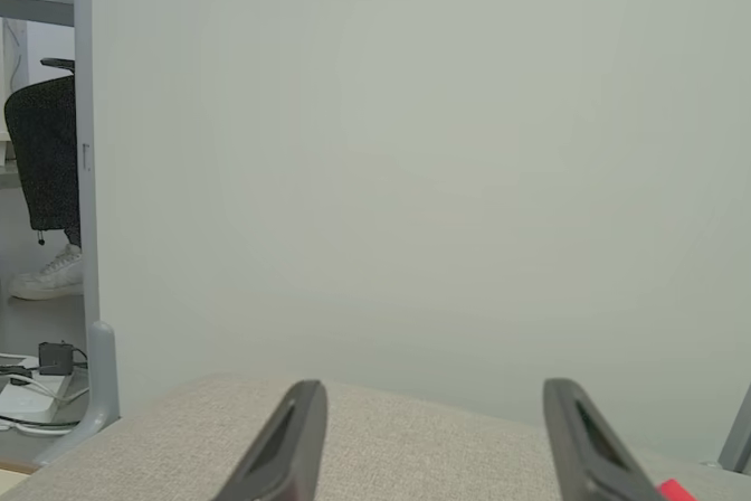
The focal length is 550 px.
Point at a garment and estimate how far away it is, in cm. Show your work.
Position in the image: (41, 104)
Endpoints: (39, 83), (45, 229)
Span in pixels = √((45 − 39)² + (229 − 83)²) = 146 px
Physical span ≈ 35.8 cm
Depth = focal length × physical span ÷ span in pixels = 550 × 35.8 ÷ 146 = 134.9 cm
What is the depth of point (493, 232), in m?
0.709
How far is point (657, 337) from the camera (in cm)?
72.4
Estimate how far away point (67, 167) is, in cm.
130.2
